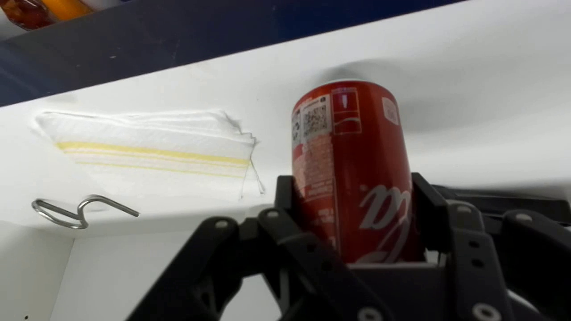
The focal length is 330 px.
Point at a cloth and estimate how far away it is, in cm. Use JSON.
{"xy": [163, 154], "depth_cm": 25.9}
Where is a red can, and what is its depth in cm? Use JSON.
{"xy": [351, 170], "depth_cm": 13.2}
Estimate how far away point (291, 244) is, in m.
0.098
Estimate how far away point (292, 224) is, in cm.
11.5
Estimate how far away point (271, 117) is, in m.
0.214
